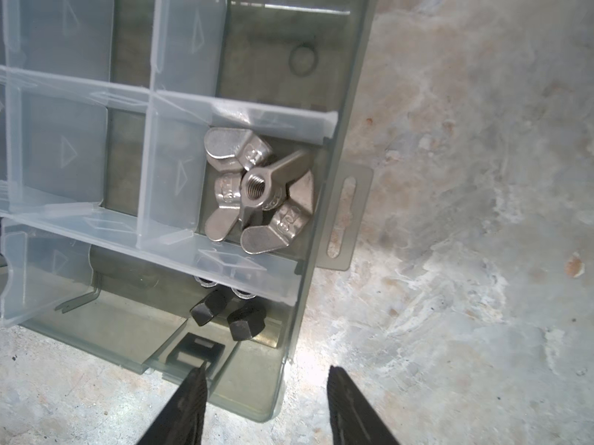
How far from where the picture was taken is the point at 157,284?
0.540 feet

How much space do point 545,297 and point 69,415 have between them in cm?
35.6

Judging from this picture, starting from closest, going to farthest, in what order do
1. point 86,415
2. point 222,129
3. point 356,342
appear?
point 222,129
point 356,342
point 86,415

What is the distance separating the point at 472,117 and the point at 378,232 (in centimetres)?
6.9

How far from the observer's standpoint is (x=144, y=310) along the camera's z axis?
16.6cm

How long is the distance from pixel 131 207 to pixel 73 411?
187 mm

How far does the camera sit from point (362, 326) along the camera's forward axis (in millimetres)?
156

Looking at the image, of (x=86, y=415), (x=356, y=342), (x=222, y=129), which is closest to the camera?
(x=222, y=129)

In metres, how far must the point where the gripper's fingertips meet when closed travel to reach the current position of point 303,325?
0.072

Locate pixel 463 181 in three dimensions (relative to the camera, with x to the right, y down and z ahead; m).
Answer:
(0.085, -0.019, 0.144)

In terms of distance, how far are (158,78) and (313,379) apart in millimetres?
178

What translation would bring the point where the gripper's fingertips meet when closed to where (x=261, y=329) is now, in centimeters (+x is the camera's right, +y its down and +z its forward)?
(-0.9, 0.5, 5.7)

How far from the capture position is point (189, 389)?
0.070 m

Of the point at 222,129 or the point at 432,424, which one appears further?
the point at 432,424

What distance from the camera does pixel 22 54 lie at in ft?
0.364

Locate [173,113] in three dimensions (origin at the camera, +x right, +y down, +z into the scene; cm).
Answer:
(-5.7, -4.6, 10.9)

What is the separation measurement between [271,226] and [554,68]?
0.482 feet

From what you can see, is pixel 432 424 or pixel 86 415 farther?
pixel 86 415

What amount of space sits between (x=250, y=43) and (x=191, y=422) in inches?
6.57

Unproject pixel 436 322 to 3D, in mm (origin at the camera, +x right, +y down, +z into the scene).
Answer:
(79, 55, 152)

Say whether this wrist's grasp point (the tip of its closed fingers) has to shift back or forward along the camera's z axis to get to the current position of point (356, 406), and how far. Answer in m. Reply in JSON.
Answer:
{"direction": "back", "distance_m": 0.020}

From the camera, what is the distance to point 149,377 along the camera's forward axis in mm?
174

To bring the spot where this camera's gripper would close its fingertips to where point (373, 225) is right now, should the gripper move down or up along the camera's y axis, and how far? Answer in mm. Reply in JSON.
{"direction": "up", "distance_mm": 54}

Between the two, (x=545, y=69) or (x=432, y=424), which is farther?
(x=432, y=424)

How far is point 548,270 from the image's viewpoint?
0.144 metres

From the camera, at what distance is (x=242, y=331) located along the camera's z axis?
0.458 ft

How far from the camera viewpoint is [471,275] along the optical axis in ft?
0.484
